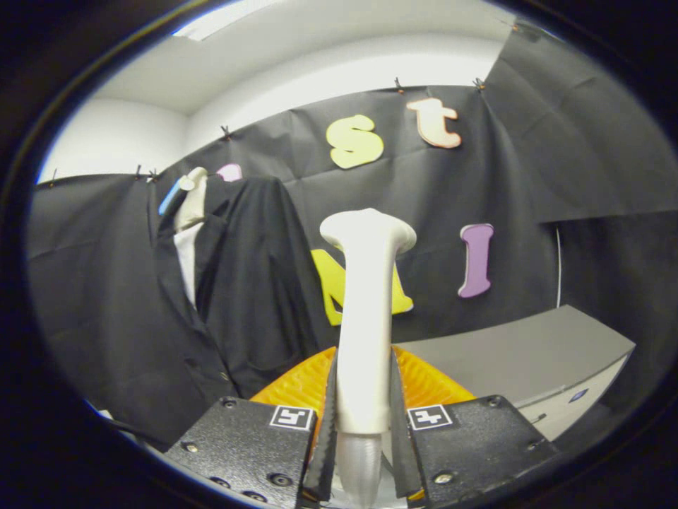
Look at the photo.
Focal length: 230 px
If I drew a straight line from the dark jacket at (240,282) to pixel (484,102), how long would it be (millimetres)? about 1068 mm
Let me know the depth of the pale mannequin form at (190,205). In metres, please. about 0.398 m
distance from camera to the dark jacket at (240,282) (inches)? about 13.5 in
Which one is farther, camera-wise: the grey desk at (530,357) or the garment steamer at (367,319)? the grey desk
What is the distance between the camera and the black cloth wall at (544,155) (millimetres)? about 410 mm
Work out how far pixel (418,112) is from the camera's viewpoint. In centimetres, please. about 64.3 cm
